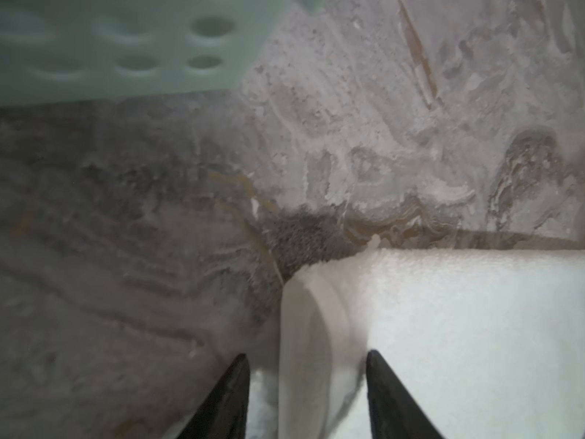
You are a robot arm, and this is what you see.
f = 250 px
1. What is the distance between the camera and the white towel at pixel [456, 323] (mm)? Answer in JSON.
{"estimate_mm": 126}
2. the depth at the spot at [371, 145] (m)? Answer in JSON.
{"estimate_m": 0.116}
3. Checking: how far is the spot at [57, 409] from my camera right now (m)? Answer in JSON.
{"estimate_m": 0.075}
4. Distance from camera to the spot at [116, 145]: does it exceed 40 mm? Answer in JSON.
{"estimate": true}
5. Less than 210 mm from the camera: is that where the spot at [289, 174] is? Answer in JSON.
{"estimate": true}
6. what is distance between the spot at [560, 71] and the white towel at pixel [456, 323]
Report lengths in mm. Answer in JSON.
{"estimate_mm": 217}
